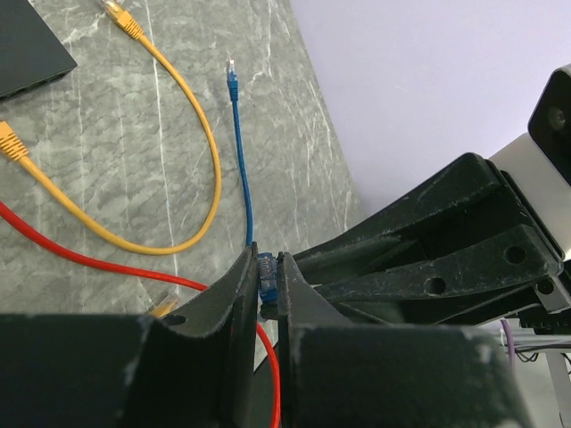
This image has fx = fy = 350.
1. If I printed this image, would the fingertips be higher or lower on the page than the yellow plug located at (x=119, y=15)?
lower
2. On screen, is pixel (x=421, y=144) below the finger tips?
no
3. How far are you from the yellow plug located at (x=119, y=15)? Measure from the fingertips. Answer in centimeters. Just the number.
29.2
